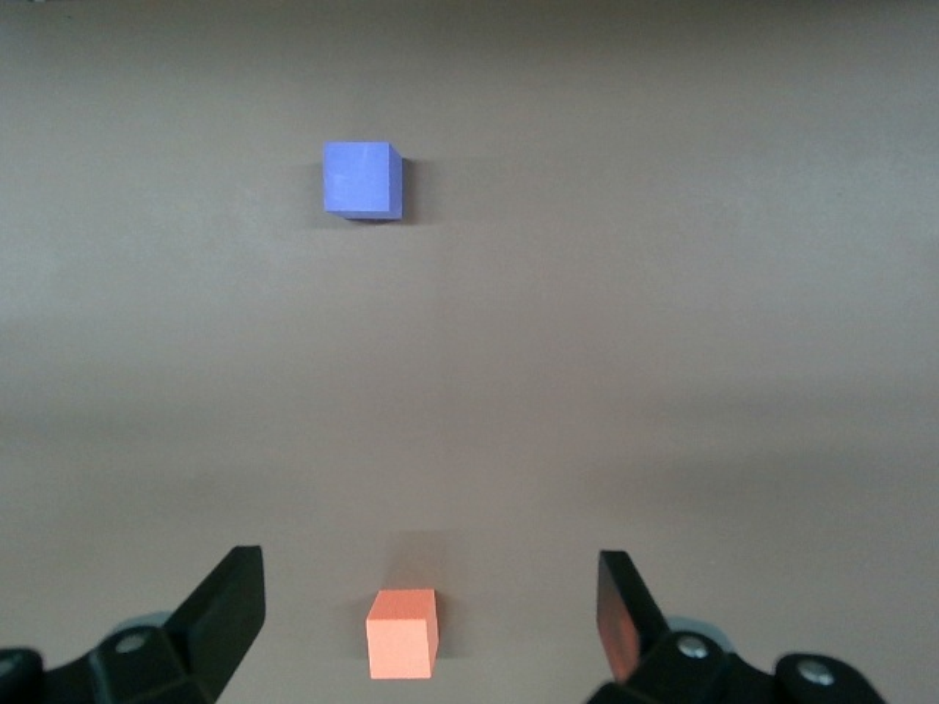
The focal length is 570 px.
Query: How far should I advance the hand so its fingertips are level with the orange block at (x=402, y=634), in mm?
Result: About 362 mm, forward only.
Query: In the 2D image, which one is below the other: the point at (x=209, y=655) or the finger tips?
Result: In the 2D image, the point at (x=209, y=655) is below the finger tips.
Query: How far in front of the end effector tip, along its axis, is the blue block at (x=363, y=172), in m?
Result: Close to 0.357 m.
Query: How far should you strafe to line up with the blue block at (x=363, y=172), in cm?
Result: I'd say 8.2 cm left.
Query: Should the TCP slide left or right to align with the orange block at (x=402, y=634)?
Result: That's left.
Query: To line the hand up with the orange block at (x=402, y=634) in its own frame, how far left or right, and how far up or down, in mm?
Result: Move the gripper 55 mm left and 258 mm down.
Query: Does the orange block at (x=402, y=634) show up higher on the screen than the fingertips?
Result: No.
